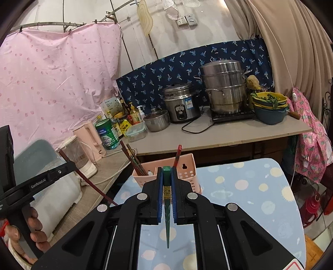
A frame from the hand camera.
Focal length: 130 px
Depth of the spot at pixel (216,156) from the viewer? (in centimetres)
It's roughly 71.5 cm from the lens.
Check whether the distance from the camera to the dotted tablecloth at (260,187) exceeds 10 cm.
Yes
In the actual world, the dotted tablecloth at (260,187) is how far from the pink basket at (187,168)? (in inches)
About 10.2 in.
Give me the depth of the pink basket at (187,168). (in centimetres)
Estimated at 39.9 cm.
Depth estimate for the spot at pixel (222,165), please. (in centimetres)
47.8 cm.
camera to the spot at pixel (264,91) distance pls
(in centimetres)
63.8 cm, roughly.
